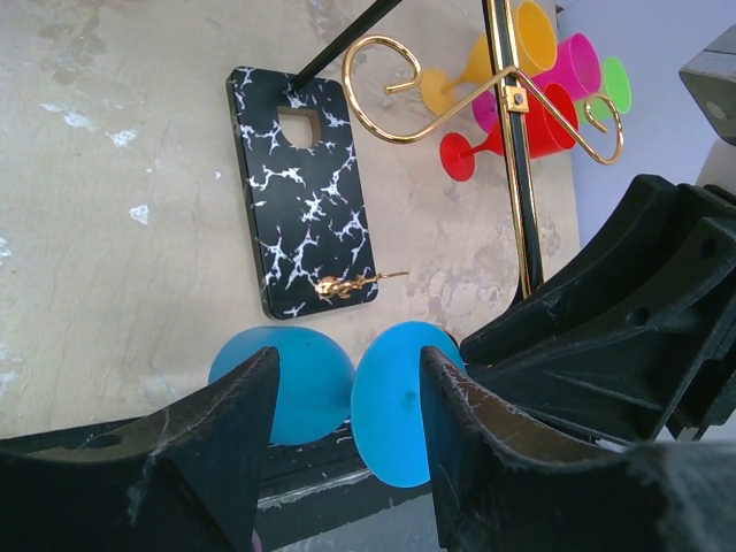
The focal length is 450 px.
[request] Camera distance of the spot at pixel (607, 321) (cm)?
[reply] Approximately 18.0 cm.
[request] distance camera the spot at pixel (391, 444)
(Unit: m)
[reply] Approximately 0.200 m.
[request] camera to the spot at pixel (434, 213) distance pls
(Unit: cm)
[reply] Approximately 62.9 cm.
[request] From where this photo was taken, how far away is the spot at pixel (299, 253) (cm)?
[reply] Approximately 47.4 cm.
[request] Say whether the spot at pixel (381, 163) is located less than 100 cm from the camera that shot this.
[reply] Yes.
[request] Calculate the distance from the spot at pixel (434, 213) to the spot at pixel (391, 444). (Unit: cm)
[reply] Approximately 46.7 cm.
